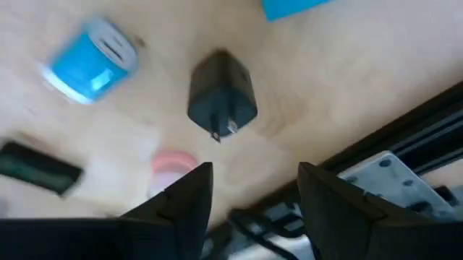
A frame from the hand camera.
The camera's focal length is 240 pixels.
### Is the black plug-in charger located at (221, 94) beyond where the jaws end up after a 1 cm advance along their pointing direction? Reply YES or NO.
YES

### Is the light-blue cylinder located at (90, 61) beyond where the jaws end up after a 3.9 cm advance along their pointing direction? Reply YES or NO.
NO

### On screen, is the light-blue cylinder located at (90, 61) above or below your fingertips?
above

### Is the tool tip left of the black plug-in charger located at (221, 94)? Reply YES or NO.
NO

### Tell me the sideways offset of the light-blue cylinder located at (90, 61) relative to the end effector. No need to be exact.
left 0.08 m

